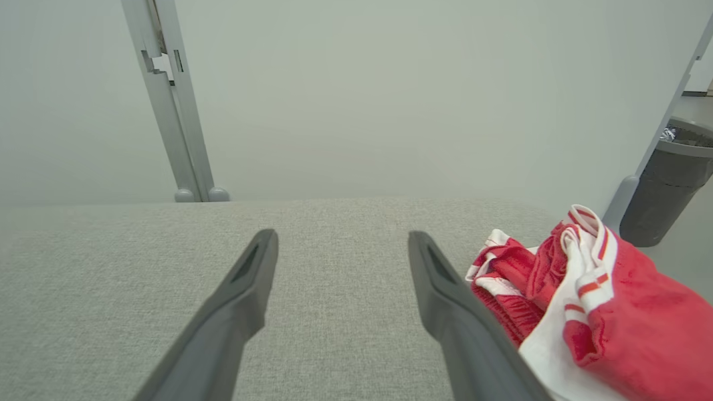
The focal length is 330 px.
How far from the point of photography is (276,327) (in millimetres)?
224

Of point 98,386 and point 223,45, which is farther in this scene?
point 223,45

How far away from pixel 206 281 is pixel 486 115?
0.60m

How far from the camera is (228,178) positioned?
26.08 inches

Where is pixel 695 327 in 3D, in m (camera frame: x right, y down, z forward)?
(0.188, 0.071, 0.184)

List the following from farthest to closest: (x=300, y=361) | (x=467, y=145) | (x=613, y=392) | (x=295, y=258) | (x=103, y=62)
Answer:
(x=467, y=145), (x=103, y=62), (x=295, y=258), (x=300, y=361), (x=613, y=392)

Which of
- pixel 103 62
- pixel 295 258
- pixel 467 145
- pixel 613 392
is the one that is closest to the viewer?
pixel 613 392

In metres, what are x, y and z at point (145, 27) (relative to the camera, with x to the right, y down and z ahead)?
(-0.338, -0.279, 0.505)

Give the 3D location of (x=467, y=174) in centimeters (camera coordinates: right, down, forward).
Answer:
(23.9, -5.6, 73.1)

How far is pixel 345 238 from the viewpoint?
1.051 feet

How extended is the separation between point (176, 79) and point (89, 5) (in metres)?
0.16

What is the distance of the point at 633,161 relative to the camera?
0.79m

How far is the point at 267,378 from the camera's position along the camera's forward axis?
19.2cm

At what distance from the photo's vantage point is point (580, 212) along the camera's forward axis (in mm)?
257

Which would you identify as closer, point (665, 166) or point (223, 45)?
point (223, 45)

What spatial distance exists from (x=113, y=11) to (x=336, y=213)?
1.621 feet

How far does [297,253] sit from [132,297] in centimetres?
13.4

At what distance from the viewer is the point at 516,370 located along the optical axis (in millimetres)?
64

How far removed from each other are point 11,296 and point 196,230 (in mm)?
152

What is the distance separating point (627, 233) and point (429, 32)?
0.80 metres

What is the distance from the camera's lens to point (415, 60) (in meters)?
0.59

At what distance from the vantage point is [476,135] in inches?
27.07

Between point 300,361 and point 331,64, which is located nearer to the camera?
point 300,361
